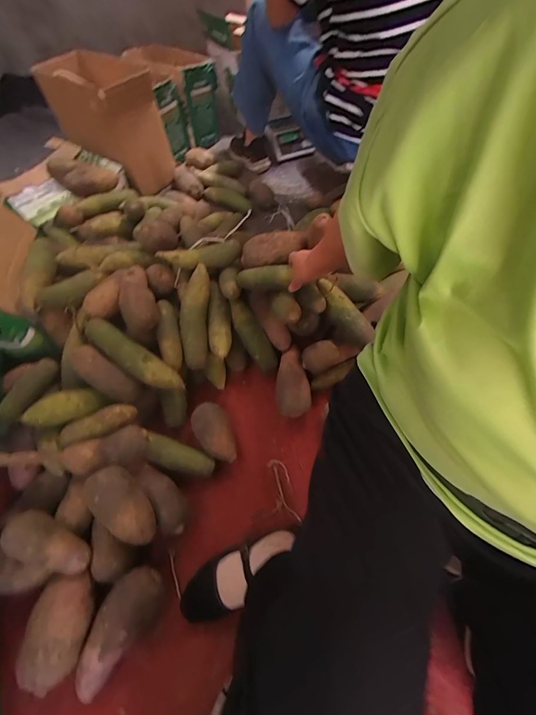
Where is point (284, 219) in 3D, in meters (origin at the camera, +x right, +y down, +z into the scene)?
(0.060, -0.475, 1.158)

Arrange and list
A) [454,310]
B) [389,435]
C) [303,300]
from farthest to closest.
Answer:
[303,300] > [389,435] > [454,310]

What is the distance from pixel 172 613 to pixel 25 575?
259 millimetres

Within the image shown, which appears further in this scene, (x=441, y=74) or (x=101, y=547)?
(x=101, y=547)

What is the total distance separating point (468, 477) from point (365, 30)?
905 millimetres

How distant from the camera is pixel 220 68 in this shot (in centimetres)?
132.6

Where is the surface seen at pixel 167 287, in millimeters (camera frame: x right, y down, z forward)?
(-234, -166, 801)

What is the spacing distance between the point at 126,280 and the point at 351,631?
703mm

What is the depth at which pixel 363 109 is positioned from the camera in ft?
2.72

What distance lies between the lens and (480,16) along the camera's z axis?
0.475 ft

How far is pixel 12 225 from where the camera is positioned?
33.83 inches

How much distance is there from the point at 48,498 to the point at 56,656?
0.26m

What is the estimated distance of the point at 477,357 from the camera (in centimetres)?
20.8

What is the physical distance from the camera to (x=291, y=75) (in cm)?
88.0

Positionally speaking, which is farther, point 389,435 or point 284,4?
point 284,4

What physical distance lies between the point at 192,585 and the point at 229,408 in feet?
1.11

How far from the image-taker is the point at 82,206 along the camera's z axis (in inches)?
40.83

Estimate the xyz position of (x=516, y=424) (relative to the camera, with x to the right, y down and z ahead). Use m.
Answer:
(0.161, 0.043, 0.213)

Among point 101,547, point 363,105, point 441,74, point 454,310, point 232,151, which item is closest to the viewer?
point 441,74

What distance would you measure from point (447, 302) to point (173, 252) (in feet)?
2.21

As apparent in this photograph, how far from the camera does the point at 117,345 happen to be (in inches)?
26.69

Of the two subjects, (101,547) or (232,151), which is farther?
(232,151)

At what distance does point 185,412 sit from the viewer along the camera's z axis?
73.7 cm
